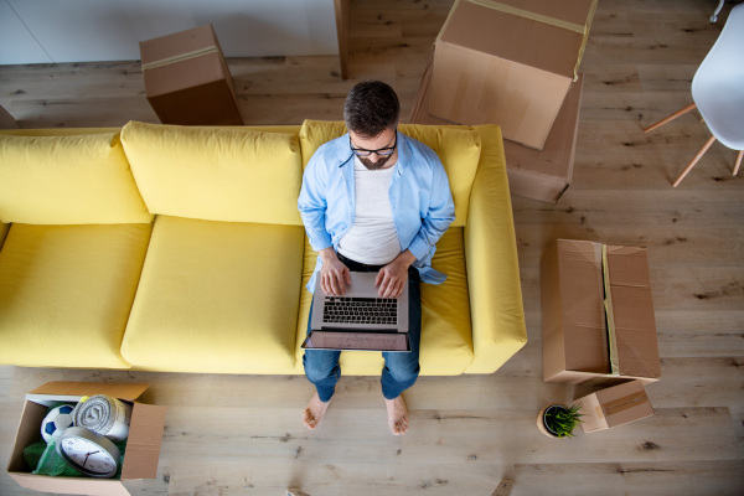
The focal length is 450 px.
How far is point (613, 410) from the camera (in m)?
1.74
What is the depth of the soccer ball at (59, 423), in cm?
161.2
